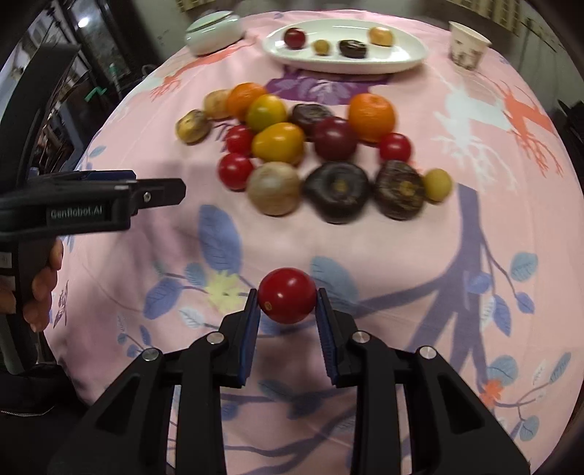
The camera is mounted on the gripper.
I'd like the distance from the camera to the spot at pixel (142, 230). A rough figure will do. Don't use digits.
Answer:
Nineteen centimetres
is the spot at pixel (402, 83) more distant from the lens than the spot at pixel (347, 370)
Write 1 for yes and 0 for no.
Answer:
1
Estimate the distance between the camera and the spot at pixel (256, 258). A rough figure will do. Don't use digits.
Answer:
Sixteen centimetres
If you stretched a string from the spot at pixel (142, 230) straight to the spot at pixel (193, 392), how long would it be? A rough figure will do. Don't use digits.
Answer:
Twenty centimetres
Estimate the distance between the camera and the spot at pixel (241, 208). A rough figure will do. Don't use digits.
Answer:
Eighteen centimetres
Which of the spot at pixel (193, 392) and the spot at pixel (358, 120) is at the greater distance from the camera?
Answer:
The spot at pixel (358, 120)
